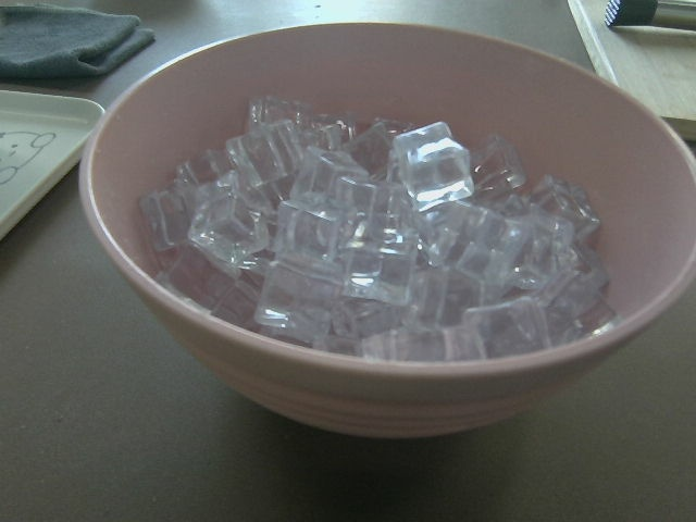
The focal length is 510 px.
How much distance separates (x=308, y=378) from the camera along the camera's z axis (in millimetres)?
112

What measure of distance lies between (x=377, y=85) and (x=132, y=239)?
13.8 centimetres

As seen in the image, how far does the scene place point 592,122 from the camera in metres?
0.216

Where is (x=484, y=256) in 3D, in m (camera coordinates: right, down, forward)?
(0.046, -0.003, 0.172)

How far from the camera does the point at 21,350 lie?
221 mm

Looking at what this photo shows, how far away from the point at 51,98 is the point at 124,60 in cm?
9.7

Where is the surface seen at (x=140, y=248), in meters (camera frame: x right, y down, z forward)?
(-0.072, -0.005, 0.176)

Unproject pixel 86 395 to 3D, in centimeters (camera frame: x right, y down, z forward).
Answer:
(-10.7, 5.4, 20.6)

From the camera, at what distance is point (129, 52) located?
439 mm

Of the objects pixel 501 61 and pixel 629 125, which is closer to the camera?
pixel 629 125

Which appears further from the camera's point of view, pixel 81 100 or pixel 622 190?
pixel 81 100

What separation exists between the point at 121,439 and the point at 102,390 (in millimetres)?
26

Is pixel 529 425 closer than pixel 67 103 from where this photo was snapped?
Yes

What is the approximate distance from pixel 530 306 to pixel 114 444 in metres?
0.159

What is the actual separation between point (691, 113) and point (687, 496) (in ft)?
0.930

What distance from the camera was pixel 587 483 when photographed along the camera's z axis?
18.6cm

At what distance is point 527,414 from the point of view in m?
0.206

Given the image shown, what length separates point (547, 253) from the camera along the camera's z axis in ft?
0.582

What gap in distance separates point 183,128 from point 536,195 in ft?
0.509

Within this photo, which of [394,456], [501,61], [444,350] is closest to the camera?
[444,350]

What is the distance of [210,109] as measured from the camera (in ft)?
0.723

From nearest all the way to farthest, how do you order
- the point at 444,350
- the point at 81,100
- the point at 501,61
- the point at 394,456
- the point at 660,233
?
the point at 444,350 → the point at 660,233 → the point at 394,456 → the point at 501,61 → the point at 81,100

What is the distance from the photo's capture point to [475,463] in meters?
0.190
